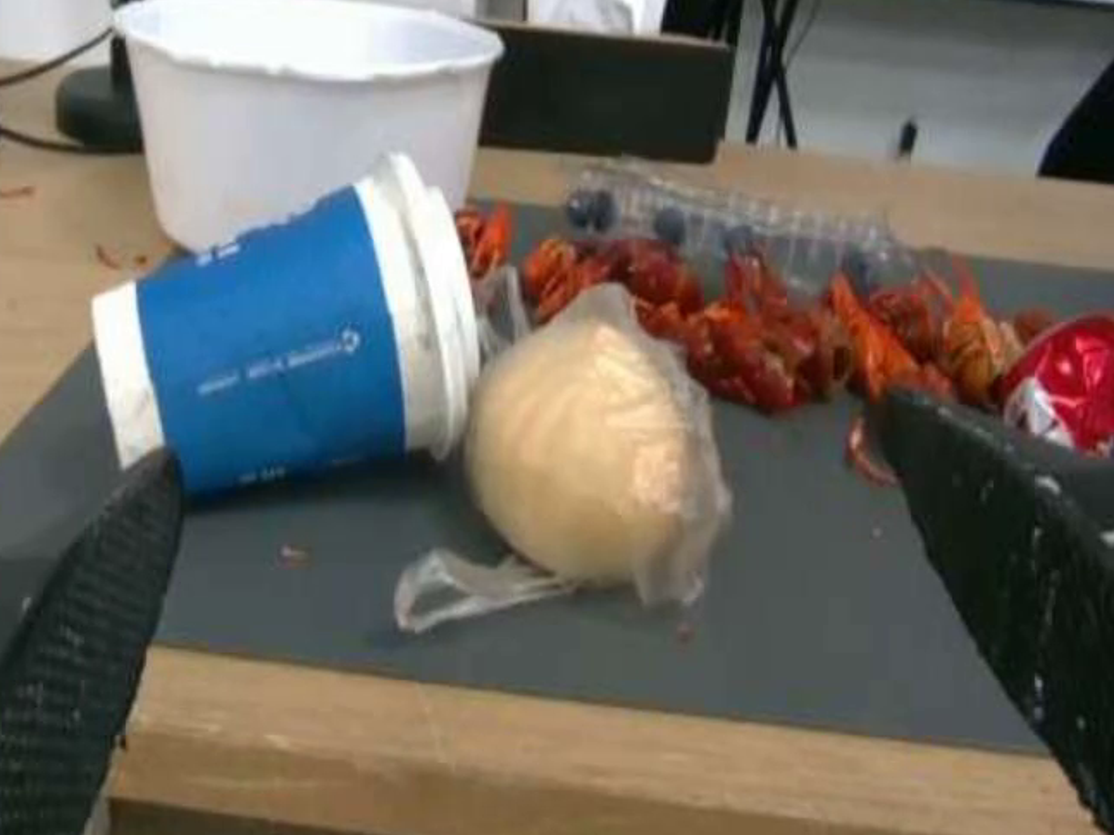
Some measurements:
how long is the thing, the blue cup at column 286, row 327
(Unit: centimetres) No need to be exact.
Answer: ~13 centimetres
